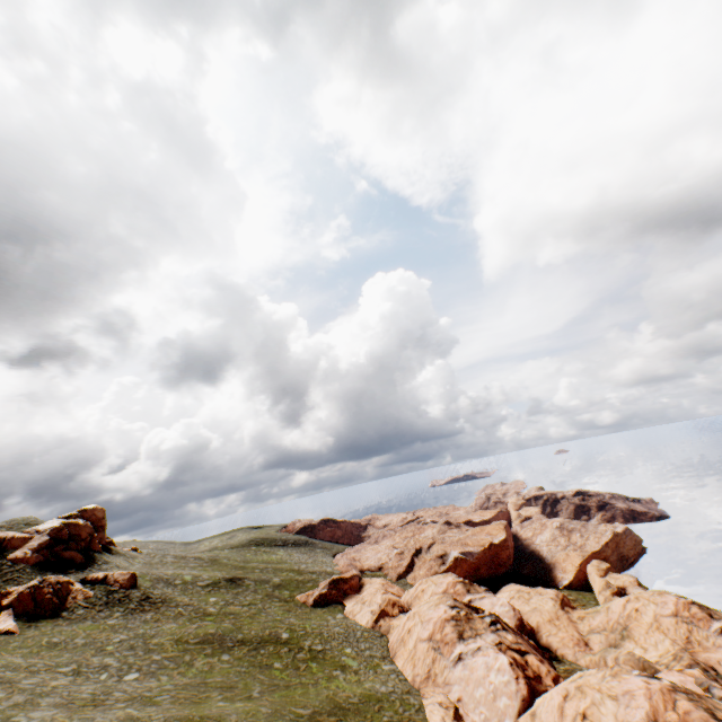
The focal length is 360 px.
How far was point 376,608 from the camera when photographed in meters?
47.0

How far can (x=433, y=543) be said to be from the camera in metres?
77.1

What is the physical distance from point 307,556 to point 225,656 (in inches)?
1903

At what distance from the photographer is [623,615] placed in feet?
142

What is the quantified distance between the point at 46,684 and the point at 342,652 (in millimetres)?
24216

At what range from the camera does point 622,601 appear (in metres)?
44.8

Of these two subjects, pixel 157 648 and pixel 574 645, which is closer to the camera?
pixel 157 648

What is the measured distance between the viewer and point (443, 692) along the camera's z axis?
29.8 metres

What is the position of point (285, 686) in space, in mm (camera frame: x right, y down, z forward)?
(-6114, 26526, 29422)

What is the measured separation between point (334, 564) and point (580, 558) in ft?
159

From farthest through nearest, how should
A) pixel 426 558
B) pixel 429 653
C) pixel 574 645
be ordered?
pixel 426 558 → pixel 574 645 → pixel 429 653

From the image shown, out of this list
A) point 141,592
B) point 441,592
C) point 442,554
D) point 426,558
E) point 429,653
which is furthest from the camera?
point 426,558

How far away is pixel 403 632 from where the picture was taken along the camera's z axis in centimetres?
3809

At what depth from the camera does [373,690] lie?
98.3 ft

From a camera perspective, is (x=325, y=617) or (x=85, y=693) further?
(x=325, y=617)

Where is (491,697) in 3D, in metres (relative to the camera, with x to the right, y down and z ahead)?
(9.89, 25.55, 27.39)

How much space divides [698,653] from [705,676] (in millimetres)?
5576

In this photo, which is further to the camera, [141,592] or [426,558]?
[426,558]

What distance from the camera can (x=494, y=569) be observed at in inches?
2884

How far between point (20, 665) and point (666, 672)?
53.7 metres

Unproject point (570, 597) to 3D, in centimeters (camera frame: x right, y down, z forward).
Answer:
(3616, 4084, 6238)

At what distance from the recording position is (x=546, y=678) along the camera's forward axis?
1151 inches

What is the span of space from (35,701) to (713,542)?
112436 mm
